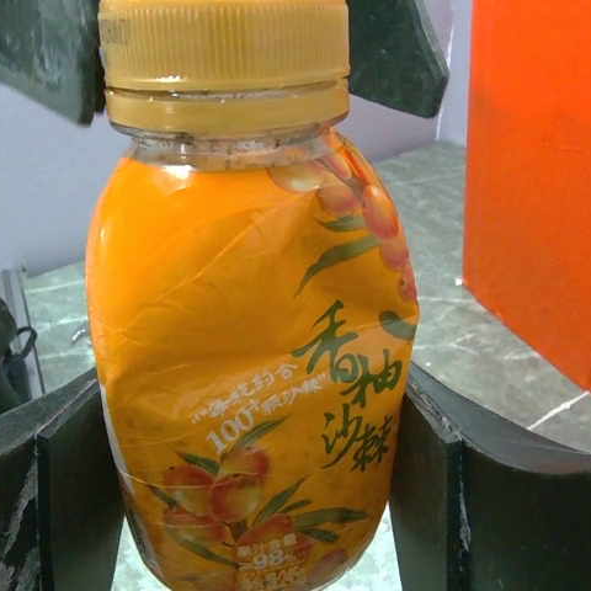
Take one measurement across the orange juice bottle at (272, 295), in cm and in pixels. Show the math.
Actual size ≈ 5.7 cm
Edge pixels: (88, 295), (415, 295)
Size in pixels = 415 − 88 = 327 px
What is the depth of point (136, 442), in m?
0.089
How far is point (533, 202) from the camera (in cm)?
41.7
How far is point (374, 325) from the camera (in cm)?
9.4
